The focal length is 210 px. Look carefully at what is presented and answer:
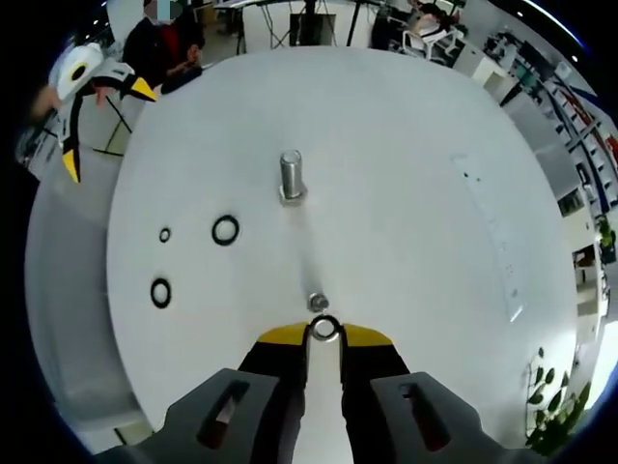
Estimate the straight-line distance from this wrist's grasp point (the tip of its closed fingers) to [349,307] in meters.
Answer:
0.07

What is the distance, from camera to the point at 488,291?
0.676ft

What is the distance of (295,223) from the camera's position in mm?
215

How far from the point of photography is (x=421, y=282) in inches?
8.04

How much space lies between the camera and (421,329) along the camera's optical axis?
188 millimetres

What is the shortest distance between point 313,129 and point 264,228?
0.16 m

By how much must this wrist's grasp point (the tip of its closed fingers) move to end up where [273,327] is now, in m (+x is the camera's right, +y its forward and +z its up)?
(-0.044, 0.055, -0.025)

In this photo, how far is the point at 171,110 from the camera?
0.884 feet

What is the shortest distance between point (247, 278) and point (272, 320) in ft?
0.16

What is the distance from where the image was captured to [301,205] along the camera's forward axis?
0.726ft

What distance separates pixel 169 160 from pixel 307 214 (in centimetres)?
22.6

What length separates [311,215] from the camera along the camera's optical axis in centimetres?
21.9

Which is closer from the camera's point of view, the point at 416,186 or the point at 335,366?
the point at 335,366

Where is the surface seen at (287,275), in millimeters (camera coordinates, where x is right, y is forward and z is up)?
(-28, 197, -38)

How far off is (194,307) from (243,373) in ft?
0.52

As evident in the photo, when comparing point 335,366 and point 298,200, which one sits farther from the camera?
point 298,200

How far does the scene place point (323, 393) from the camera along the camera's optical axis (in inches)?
6.36

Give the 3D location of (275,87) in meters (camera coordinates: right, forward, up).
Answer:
(-0.072, 0.293, 0.267)

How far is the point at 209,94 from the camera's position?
28.4 cm

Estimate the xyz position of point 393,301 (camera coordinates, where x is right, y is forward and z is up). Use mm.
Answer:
(81, 196, -68)

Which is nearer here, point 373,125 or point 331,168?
point 331,168

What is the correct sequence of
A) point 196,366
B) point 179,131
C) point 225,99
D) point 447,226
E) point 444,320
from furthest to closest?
point 225,99 > point 179,131 > point 447,226 > point 444,320 > point 196,366

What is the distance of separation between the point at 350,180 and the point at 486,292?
0.25m

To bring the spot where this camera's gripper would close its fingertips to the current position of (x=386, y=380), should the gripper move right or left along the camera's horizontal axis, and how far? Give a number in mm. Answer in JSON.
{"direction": "right", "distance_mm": 22}

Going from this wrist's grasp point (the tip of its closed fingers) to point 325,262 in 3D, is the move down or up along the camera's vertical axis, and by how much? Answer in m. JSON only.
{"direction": "up", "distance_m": 0.035}

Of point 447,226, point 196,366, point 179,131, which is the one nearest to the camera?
point 196,366

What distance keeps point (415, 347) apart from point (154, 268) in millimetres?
310
